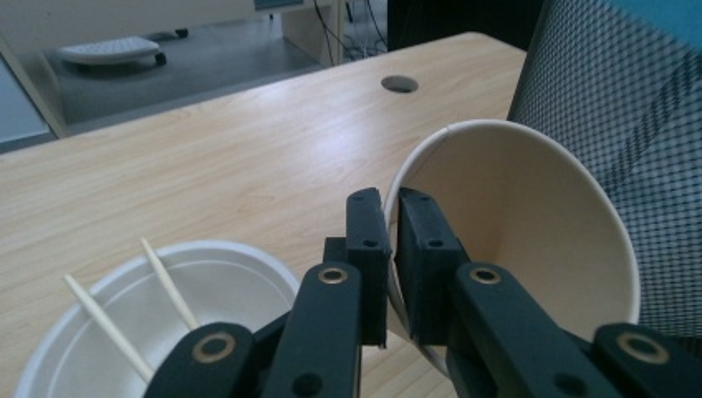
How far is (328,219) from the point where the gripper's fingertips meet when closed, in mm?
191

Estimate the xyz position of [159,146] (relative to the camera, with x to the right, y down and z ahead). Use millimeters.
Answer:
(-193, -53, 360)

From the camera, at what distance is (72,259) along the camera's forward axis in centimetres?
26.2

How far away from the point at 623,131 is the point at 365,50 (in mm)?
1979

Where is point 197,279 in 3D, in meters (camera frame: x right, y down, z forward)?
(-0.093, 0.049, 0.217)

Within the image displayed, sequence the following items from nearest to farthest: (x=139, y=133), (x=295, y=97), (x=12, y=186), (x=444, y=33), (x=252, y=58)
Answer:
(x=12, y=186), (x=139, y=133), (x=295, y=97), (x=444, y=33), (x=252, y=58)

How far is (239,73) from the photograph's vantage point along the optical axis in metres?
1.760

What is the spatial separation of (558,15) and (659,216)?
0.108 m

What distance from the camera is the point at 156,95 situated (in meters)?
1.572

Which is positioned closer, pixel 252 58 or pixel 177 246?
pixel 177 246

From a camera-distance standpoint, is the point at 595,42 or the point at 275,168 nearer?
the point at 595,42

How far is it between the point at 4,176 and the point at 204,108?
0.190 meters

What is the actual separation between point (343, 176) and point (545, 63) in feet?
0.631

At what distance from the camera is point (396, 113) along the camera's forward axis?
428 mm

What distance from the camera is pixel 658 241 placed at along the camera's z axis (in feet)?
0.523

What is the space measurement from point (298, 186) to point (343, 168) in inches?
1.96

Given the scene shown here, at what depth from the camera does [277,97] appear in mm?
442

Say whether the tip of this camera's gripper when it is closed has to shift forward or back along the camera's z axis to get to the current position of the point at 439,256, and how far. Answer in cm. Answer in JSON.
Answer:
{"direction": "back", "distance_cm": 3.6}

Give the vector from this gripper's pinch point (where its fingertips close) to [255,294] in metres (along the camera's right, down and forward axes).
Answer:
(-0.067, 0.050, 0.103)

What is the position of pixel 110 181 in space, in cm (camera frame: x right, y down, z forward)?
(-21.8, -1.6, 32.2)

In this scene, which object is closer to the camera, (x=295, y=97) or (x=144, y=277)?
(x=144, y=277)

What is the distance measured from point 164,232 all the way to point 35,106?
4.359 ft

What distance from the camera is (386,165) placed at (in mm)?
357

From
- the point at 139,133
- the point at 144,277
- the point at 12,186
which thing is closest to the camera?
the point at 144,277

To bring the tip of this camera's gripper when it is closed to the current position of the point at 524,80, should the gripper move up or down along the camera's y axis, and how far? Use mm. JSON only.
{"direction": "up", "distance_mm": 83}

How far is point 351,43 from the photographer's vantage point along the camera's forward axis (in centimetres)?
202.4

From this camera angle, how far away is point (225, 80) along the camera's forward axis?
5.596ft
